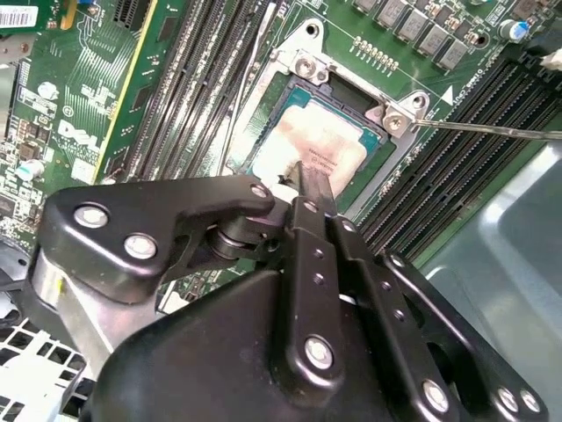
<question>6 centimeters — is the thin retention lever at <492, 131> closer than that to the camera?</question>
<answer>Nope</answer>
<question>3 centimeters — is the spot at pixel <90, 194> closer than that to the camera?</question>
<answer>Nope</answer>
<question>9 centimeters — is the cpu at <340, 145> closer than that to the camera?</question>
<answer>Nope</answer>
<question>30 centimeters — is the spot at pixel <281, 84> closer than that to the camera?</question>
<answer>Yep</answer>
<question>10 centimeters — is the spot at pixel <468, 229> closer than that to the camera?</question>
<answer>Nope</answer>
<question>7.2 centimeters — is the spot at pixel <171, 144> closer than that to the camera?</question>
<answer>Nope</answer>
